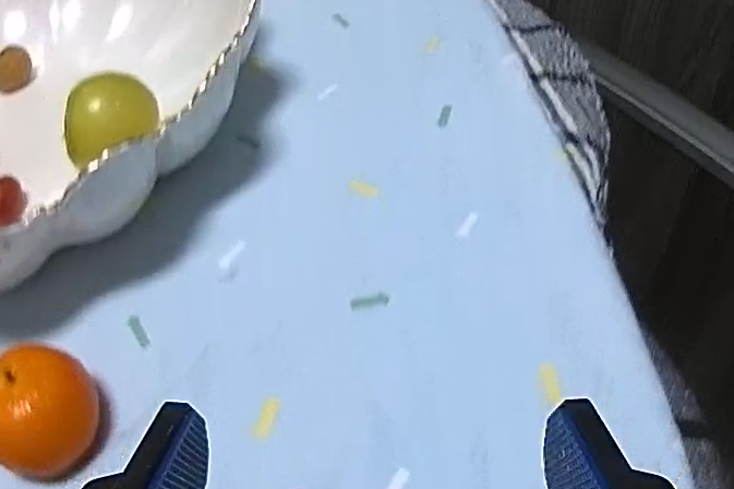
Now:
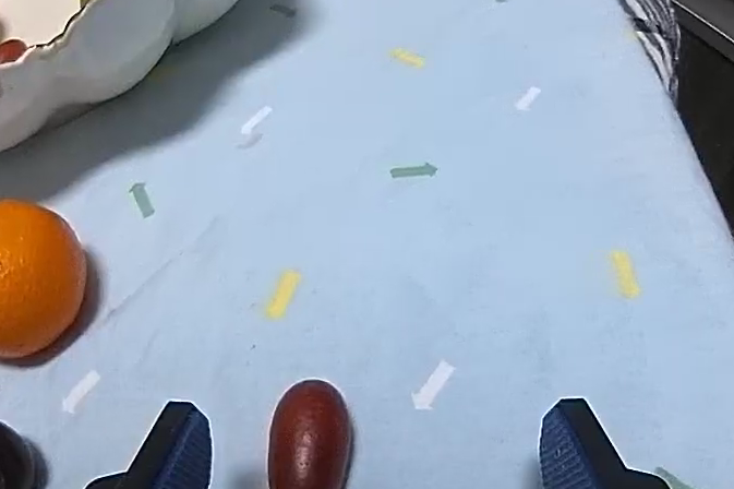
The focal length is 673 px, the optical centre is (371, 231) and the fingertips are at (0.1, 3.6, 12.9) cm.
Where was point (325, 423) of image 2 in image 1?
out of view
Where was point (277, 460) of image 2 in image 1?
out of view
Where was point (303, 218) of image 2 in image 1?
[279, 348]
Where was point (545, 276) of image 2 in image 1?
[485, 391]
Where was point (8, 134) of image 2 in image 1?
[13, 277]
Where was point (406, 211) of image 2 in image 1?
[365, 339]
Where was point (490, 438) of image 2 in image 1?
out of view
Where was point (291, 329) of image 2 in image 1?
[275, 447]
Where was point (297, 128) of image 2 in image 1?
[269, 262]
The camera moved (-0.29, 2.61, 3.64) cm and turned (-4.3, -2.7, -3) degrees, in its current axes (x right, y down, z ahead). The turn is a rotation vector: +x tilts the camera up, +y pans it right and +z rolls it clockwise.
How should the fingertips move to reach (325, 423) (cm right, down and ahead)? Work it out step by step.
In image 1: out of view, so can't triangulate
Depth ≈ 14.5 cm
Right of the camera ≈ -1.0 cm
Down from the camera ≈ 4.3 cm
From the fingertips = (right, down, depth) - fingertips = (-1.0, 4.3, 14.5) - (0.1, 3.6, 12.9) = (-1.1, 0.7, 1.6) cm
Between the fingers? maybe
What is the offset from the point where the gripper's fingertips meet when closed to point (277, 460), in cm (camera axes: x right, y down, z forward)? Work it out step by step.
In image 1: out of view, so can't triangulate
Depth ≈ 14.3 cm
Right of the camera ≈ -2.1 cm
Down from the camera ≈ 5.1 cm
From the fingertips = (right, down, depth) - fingertips = (-2.1, 5.1, 14.3) - (0.1, 3.6, 12.9) = (-2.2, 1.5, 1.4) cm
Between the fingers? maybe
